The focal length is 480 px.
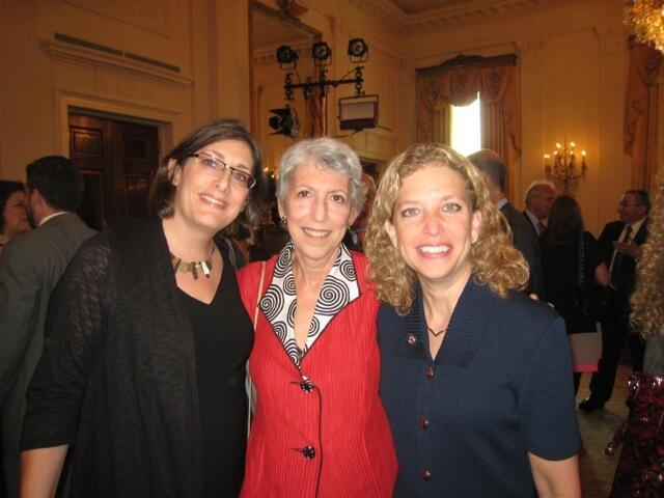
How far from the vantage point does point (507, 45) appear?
9.97 metres

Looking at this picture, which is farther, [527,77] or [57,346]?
[527,77]

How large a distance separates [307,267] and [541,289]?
2.03 m

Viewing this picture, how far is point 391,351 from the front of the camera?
158 centimetres

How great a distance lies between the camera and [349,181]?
1.81 metres

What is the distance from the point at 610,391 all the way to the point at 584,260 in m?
1.51

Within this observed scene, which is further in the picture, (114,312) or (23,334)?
(23,334)

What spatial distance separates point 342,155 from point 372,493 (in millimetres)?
1148

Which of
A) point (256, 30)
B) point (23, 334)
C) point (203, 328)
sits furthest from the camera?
point (256, 30)

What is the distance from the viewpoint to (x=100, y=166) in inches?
217

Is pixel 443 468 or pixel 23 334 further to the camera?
pixel 23 334

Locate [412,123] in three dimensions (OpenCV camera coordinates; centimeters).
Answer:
(185, -288, 1113)

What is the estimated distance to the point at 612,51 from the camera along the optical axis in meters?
9.05

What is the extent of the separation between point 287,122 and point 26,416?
6327 mm

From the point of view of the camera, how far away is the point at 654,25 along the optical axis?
17.2 feet

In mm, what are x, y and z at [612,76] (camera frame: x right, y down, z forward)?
(5272, -3245, 9086)

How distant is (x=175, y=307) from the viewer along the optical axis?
147 cm

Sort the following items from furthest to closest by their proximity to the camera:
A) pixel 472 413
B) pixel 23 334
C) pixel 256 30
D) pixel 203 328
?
1. pixel 256 30
2. pixel 23 334
3. pixel 203 328
4. pixel 472 413

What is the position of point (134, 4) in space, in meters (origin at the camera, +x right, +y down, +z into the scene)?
(-2.23, -2.75, 5.45)

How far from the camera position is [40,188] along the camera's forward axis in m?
2.70

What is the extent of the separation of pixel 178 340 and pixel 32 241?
4.99 feet

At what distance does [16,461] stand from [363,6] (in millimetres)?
9542

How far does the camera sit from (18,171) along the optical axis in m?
4.49
